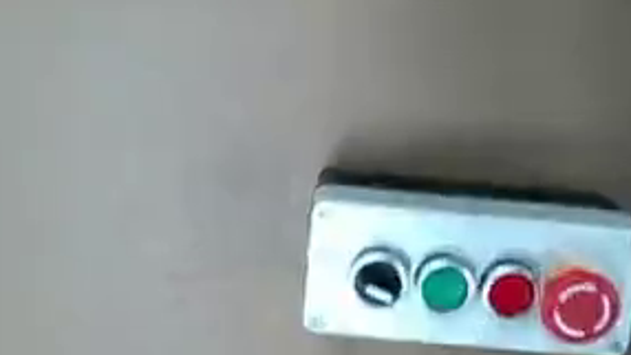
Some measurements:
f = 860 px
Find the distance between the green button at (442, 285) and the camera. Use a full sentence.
Looking through the camera, the green button at (442, 285) is about 42.4 cm away.
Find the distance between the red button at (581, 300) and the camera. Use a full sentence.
Looking through the camera, the red button at (581, 300) is about 41.7 cm away.
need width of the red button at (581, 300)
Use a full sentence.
Measured across, the red button at (581, 300) comes to 3.6 cm.
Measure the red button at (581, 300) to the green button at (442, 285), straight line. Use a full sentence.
The distance from the red button at (581, 300) to the green button at (442, 285) is 6.8 cm.
